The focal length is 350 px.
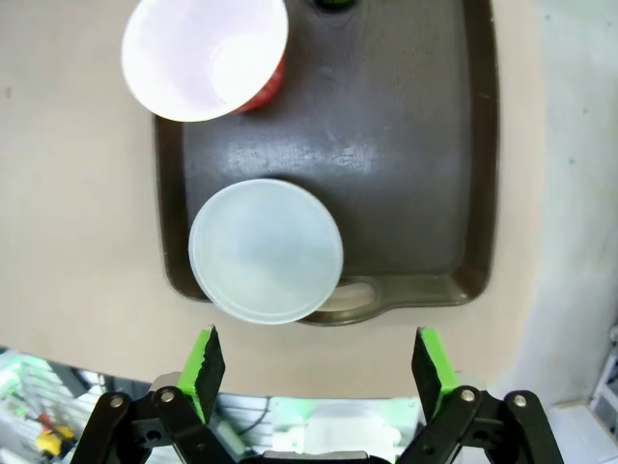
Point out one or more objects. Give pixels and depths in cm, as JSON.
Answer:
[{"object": "red cup", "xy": [206, 54], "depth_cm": 17.5}, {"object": "pale grey-blue bowl", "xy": [265, 250], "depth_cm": 28.2}]

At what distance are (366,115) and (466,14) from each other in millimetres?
137

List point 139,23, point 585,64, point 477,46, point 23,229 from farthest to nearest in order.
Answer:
point 585,64 > point 23,229 > point 477,46 > point 139,23

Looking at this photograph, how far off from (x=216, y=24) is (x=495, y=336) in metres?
0.365

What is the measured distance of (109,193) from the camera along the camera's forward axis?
0.304 metres

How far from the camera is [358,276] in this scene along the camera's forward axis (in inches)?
12.27

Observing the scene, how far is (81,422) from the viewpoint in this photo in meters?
0.591

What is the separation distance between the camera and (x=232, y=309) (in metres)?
0.269

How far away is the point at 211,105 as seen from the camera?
17.5 centimetres

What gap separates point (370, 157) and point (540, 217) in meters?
0.177

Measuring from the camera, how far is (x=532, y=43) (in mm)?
246

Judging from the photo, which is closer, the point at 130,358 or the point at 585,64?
the point at 130,358

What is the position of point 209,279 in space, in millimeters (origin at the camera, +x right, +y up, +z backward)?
(-82, -32, -267)

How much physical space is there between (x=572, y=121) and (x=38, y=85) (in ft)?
5.200

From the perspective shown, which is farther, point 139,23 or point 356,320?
point 356,320

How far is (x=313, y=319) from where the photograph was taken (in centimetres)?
29.0

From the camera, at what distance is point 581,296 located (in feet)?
4.125

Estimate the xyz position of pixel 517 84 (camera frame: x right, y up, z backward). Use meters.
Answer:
(0.184, 0.140, -0.259)
